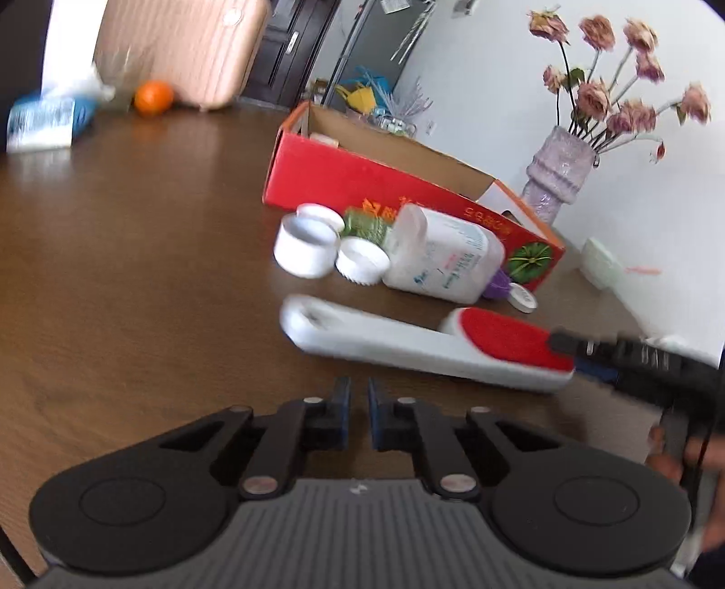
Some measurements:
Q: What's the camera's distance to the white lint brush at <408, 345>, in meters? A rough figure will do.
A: 0.18 m
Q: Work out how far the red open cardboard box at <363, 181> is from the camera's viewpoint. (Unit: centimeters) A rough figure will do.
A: 27 cm
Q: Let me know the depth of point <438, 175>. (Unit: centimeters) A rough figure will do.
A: 48 cm
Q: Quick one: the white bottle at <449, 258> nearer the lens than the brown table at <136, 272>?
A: no
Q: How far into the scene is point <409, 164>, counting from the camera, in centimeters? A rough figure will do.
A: 47 cm
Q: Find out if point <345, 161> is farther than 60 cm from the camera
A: no
